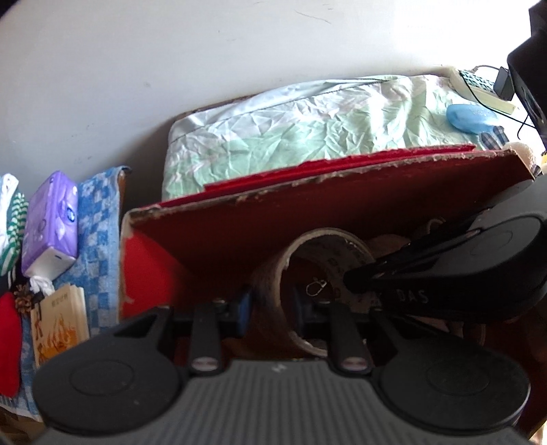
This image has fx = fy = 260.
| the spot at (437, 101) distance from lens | 35.2 centimetres |
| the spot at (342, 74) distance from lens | 39.7 centimetres |
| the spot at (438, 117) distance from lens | 33.6 centimetres |
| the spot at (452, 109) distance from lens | 32.0 centimetres |
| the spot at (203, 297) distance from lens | 22.6 centimetres |
